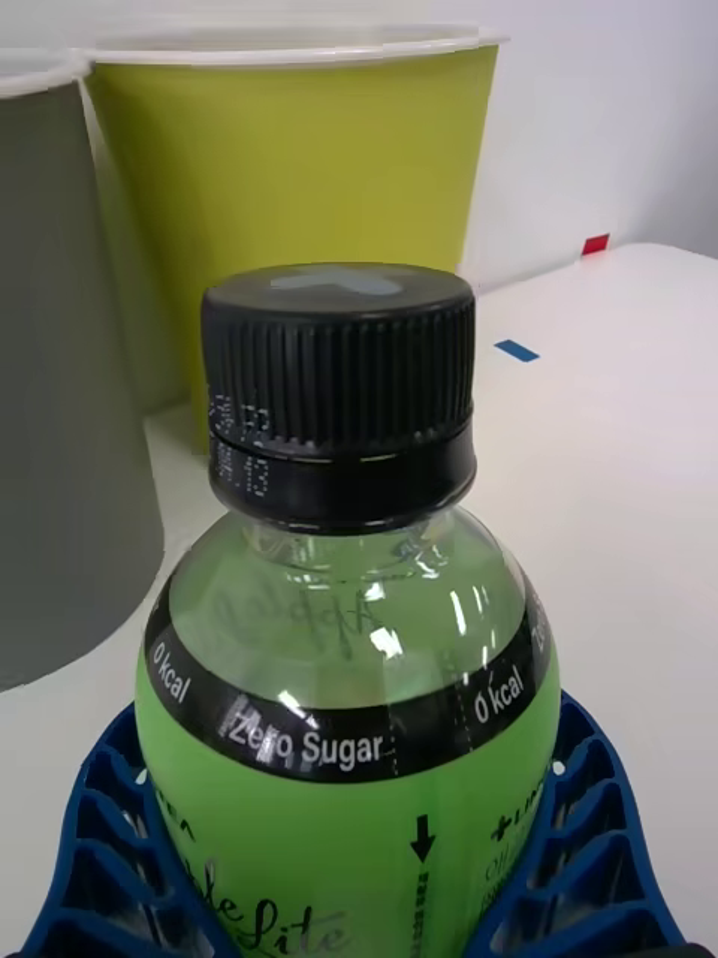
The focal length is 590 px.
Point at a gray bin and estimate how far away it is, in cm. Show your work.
Location: (81, 527)
Opposite edges: (81, 65), (81, 654)
Span in the image = 654 − 65 = 589 px
Actual span ≈ 24.4 cm
Depth = focal length × actual span ÷ span in the image = 590 × 24.4 ÷ 589 = 24.4 cm
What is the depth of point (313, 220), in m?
0.250
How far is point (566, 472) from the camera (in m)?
0.383
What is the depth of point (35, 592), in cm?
24.8
